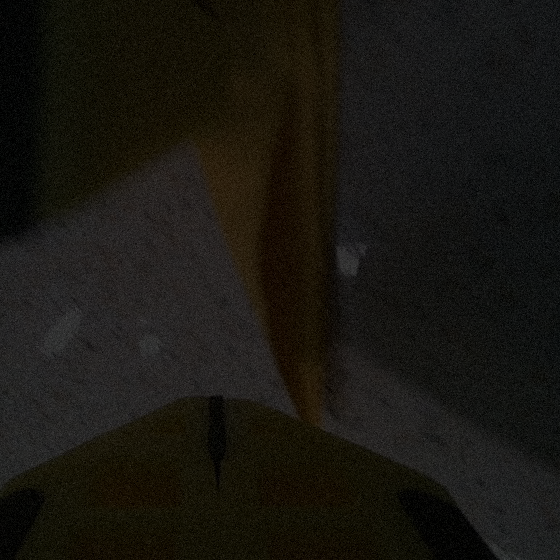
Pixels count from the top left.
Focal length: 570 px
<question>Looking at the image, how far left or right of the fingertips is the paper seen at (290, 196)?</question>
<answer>Right 1.2 cm</answer>
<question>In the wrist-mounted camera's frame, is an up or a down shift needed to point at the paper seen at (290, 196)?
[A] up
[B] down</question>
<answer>[A]</answer>
